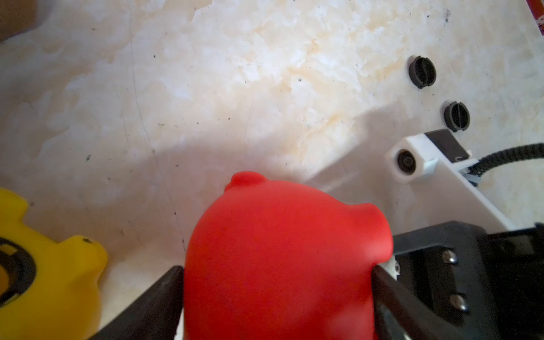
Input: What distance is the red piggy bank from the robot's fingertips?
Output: Approximately 3.0 cm.
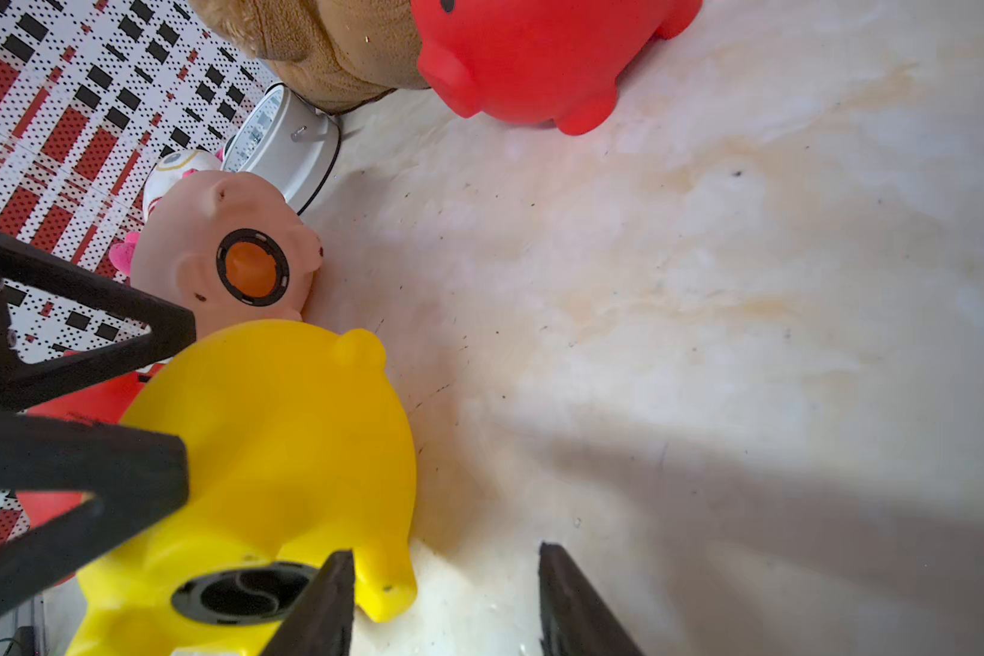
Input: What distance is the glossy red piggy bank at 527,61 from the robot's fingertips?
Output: Approximately 16.8 cm.
